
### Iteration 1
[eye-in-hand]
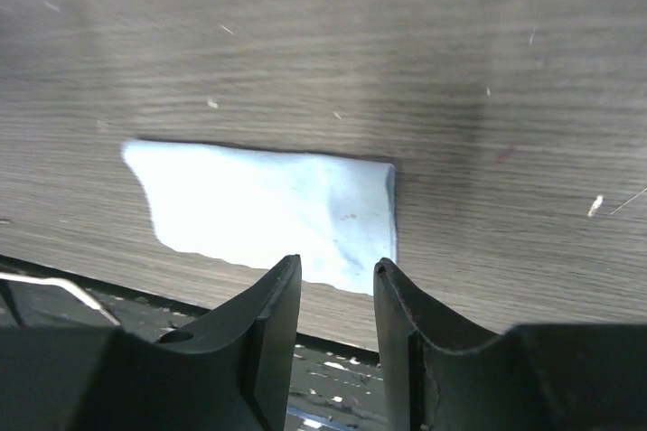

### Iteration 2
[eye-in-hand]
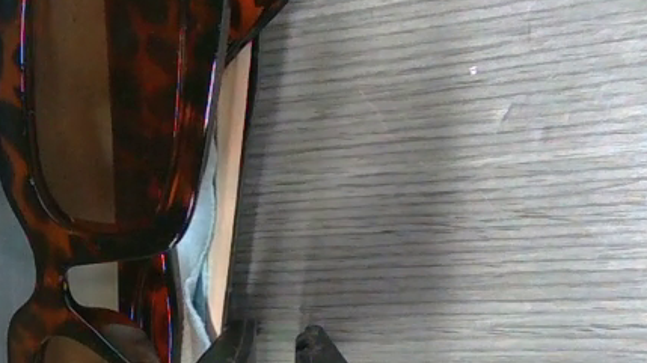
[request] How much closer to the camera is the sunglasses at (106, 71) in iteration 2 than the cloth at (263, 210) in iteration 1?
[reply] 66 millimeters.
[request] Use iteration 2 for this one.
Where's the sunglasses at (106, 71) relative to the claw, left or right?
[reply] Left.
